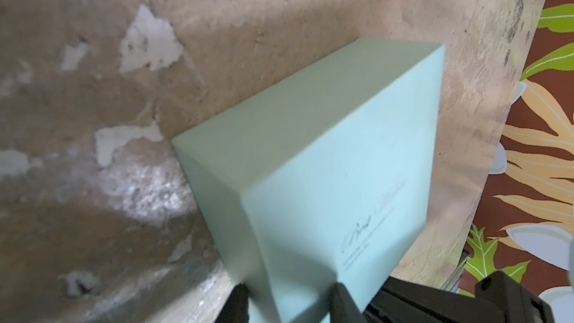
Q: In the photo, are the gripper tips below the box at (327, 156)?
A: Yes.
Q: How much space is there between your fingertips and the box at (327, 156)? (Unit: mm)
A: The gap is 54 mm.
